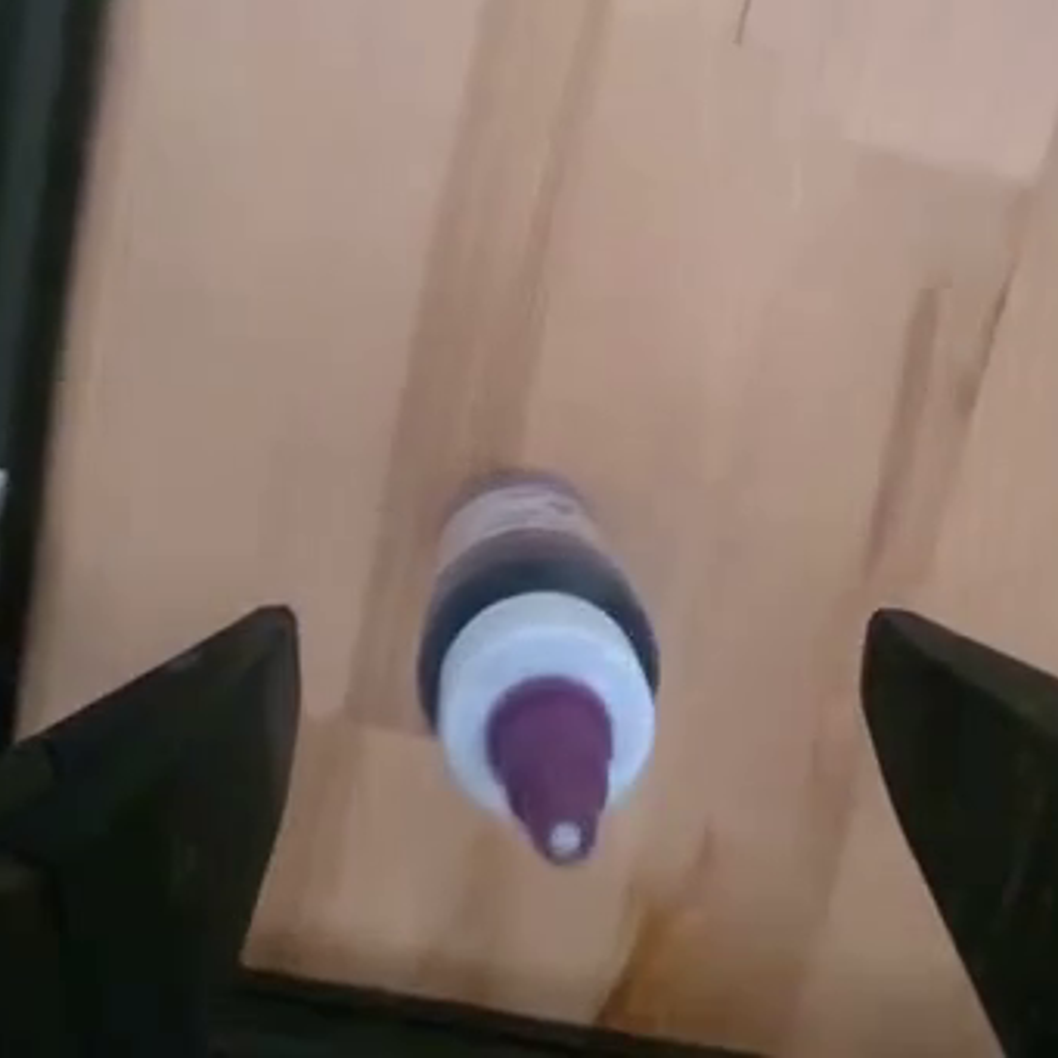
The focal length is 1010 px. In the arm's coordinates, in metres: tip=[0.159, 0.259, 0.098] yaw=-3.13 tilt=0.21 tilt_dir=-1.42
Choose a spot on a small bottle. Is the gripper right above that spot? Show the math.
Small bottle: at (538, 665)
Going straight down, the gripper lands at: (594, 633)
Offset right in the image ~ -0.007 m
Offset up in the image ~ -0.003 m
Image right, in the arm's axes = (cos(yaw), sin(yaw)) = (cos(-3.13), sin(-3.13)) = (-1.000, -0.012)
Image up, in the arm's axes = (-sin(yaw), cos(yaw)) = (0.012, -1.000)
Move = offset right * image right + offset up * image up = -0.007 * (-1.000, -0.012) + (-0.003) * (0.012, -1.000) = (0.007, 0.003) m
Goal = tip + move = (0.159, 0.259) + (0.007, 0.003) = (0.166, 0.262) m
Distance to move = sqrt(0.007**2 + 0.003**2) = 0.008 m
Lined up (within 0.02 m)? 0.008 < 0.02, so yes
